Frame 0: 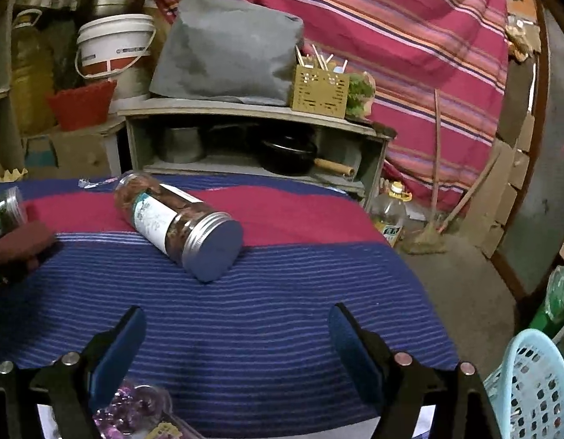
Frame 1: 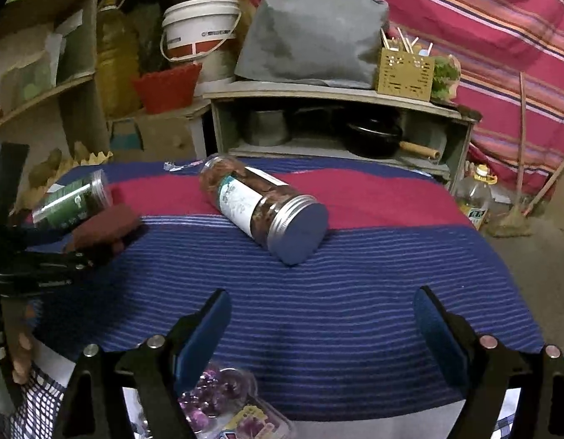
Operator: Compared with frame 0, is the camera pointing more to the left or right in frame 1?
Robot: left
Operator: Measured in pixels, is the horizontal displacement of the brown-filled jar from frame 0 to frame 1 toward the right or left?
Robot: right
